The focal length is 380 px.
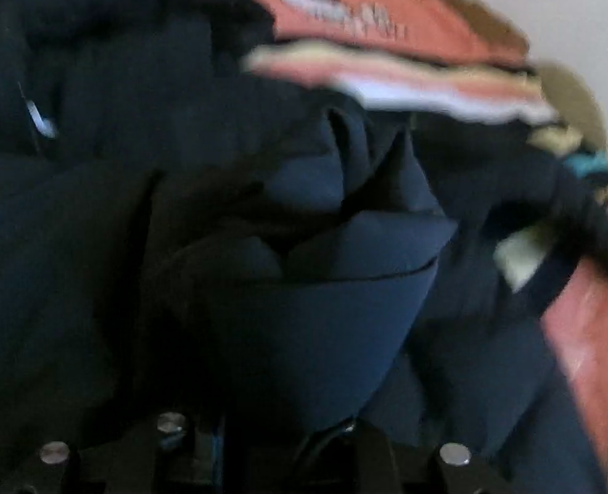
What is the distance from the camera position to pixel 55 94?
0.210 m

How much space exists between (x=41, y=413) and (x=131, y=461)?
6.3 centimetres

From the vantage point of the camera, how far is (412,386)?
0.535 ft

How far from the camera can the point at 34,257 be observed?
11.8 centimetres

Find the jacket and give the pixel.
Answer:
(13, 266)

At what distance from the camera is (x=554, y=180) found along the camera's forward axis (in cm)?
25.0

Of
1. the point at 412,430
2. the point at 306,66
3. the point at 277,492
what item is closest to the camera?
the point at 277,492

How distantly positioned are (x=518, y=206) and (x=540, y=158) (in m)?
0.045

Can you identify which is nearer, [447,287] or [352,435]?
[352,435]

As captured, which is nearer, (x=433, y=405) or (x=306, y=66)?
(x=433, y=405)

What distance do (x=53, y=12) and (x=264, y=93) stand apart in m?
0.209

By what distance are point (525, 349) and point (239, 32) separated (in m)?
0.338

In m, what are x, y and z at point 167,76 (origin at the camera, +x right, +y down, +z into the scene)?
(-0.095, -0.124, 0.240)

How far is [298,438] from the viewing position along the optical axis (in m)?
0.080

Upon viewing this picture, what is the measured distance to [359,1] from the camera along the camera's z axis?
0.653m

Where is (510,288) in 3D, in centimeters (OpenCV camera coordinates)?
(13.8, 2.7, 22.4)

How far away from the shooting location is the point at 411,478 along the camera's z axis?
0.066 metres

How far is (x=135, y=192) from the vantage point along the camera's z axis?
0.144 m
